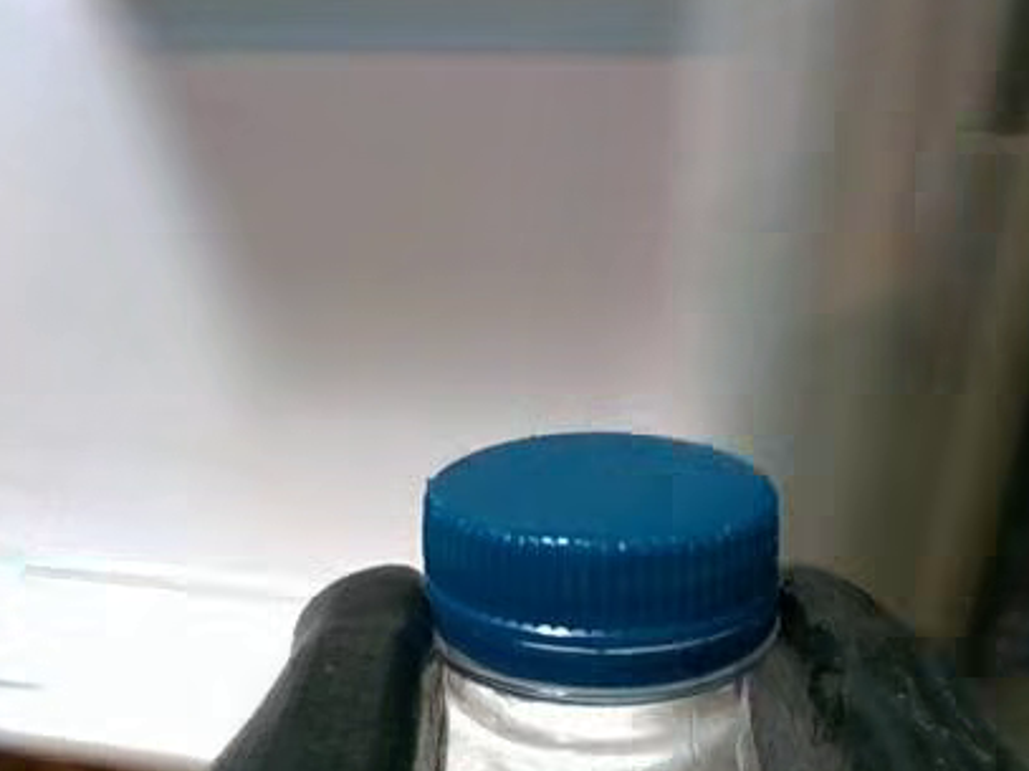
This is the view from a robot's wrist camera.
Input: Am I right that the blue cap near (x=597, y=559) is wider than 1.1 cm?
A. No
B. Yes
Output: B.
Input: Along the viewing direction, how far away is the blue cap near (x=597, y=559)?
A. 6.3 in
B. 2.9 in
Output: B.
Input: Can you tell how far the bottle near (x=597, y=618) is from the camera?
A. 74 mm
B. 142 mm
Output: A.
